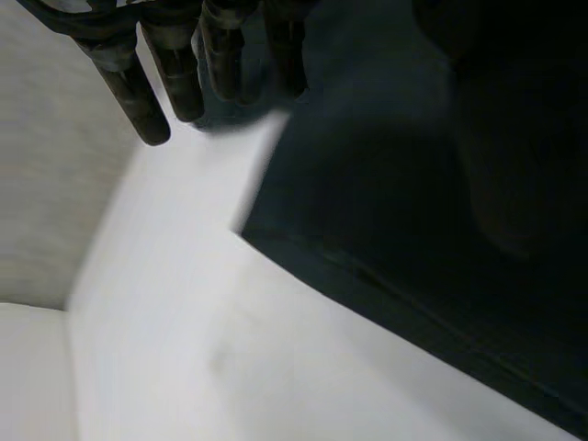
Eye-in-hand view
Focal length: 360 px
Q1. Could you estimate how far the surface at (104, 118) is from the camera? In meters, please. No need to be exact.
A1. 0.69 m

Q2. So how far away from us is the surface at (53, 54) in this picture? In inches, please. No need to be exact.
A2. 24 in

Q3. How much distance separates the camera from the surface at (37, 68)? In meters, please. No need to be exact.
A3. 0.61 m

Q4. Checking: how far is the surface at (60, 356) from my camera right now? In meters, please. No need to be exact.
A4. 0.60 m

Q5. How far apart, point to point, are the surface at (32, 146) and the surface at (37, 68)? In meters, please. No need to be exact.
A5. 0.13 m

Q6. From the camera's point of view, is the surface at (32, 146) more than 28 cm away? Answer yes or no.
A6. yes

